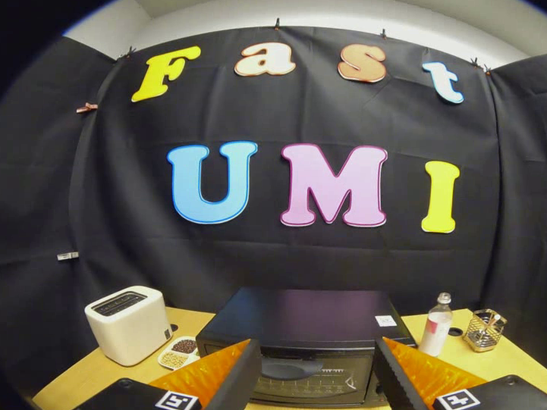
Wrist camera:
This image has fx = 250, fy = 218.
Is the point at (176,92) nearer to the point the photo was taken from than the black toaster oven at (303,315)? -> no
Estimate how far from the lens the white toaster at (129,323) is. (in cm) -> around 40.1 centimetres
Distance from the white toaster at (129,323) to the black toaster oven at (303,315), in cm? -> around 37.0 centimetres
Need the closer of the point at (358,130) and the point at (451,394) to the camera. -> the point at (451,394)
